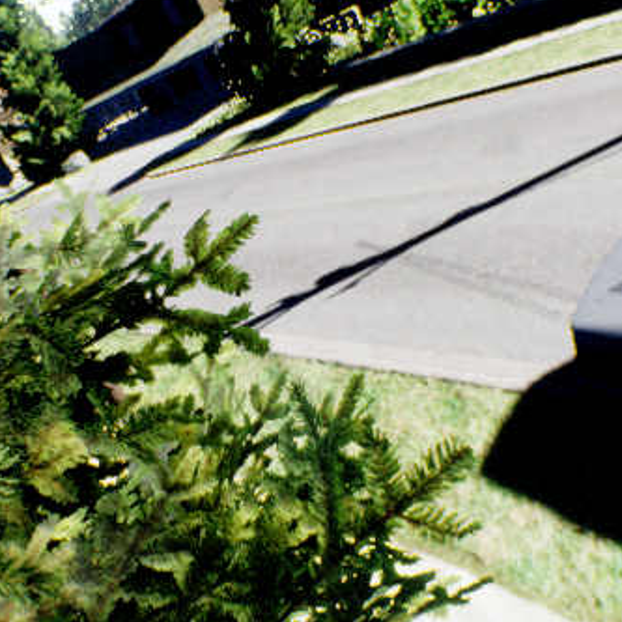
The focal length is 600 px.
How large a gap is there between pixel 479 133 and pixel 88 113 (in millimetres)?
34272

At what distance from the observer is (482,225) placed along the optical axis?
9293mm

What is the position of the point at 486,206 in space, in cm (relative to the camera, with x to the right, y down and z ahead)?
(260, -160, 972)

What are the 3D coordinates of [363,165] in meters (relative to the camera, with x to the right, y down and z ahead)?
(1.08, -3.27, 13.78)

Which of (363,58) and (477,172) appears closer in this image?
(477,172)

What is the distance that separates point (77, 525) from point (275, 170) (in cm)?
1527

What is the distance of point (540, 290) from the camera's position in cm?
747

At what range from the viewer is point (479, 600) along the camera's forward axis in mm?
4563

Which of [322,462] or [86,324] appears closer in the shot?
[322,462]

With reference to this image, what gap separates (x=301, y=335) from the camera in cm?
885

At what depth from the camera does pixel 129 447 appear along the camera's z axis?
174 centimetres

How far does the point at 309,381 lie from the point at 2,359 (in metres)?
5.97

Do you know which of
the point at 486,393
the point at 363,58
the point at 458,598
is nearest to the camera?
the point at 458,598

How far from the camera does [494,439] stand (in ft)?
18.8

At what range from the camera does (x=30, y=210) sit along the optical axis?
109 feet

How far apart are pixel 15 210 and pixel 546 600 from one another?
1514 inches

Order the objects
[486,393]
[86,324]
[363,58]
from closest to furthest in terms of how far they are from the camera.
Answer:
1. [86,324]
2. [486,393]
3. [363,58]

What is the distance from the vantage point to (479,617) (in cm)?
446

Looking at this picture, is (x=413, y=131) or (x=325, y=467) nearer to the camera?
(x=325, y=467)

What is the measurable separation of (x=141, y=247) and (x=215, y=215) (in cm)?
1391

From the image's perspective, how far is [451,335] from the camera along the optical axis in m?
7.44

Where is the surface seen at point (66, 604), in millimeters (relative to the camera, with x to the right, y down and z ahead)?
(-702, 840, 1616)

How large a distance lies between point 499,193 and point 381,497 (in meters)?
9.07
